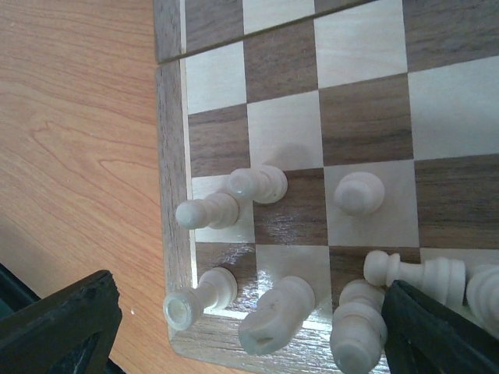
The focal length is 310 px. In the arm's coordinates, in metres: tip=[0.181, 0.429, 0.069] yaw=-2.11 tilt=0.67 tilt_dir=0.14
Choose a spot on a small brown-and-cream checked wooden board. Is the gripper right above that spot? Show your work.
Small brown-and-cream checked wooden board: at (382, 87)
Going straight down, the gripper lands at: (286, 269)
Offset right in the picture ~ 0.036 m
Offset up in the picture ~ 0.067 m
Picture right, in the arm's axes = (cos(yaw), sin(yaw)) = (cos(-2.11), sin(-2.11)) = (-0.513, -0.858)
Picture up, in the arm's axes = (-sin(yaw), cos(yaw)) = (0.858, -0.513)
Move = offset right * picture right + offset up * picture up = 0.036 * (-0.513, -0.858) + 0.067 * (0.858, -0.513) = (0.039, -0.065) m
Target = tip + move = (0.181, 0.429) + (0.039, -0.065) = (0.220, 0.364) m
Distance to move = sqrt(0.039**2 + (-0.065)**2) = 0.076 m
Lined up (within 0.02 m)? 0.076 >= 0.02, so no
